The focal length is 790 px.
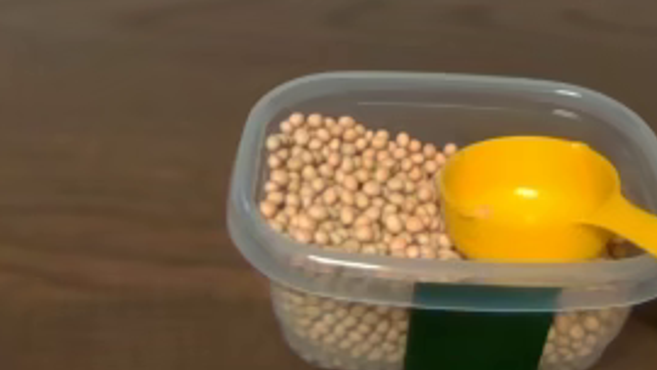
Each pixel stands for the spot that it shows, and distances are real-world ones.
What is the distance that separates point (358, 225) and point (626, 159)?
10.7cm

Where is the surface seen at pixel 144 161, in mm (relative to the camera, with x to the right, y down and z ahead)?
(-91, -13, 400)

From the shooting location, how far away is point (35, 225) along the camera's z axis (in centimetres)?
36.4

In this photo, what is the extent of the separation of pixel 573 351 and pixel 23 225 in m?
0.240

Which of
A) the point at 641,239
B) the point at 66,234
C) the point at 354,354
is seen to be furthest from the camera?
the point at 66,234

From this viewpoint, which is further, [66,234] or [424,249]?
[66,234]

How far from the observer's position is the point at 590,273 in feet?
0.802

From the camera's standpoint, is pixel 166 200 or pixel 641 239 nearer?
pixel 641 239

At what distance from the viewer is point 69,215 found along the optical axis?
36.8cm

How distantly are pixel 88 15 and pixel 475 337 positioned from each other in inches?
14.40

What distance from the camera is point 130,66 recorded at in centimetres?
47.3

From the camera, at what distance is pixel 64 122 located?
42.6 centimetres

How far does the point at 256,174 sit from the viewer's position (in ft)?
0.914

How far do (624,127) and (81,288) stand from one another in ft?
0.748

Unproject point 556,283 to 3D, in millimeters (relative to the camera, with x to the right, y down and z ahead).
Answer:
(70, 30, 243)

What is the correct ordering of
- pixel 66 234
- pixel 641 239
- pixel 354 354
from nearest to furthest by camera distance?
pixel 641 239
pixel 354 354
pixel 66 234

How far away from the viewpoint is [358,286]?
0.246 m

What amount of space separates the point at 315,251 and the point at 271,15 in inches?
12.36

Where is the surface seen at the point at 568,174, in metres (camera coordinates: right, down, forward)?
(0.090, -0.004, 0.293)

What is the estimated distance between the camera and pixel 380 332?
0.901ft

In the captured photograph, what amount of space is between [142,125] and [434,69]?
0.178 m

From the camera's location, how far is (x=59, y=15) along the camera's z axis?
521 millimetres
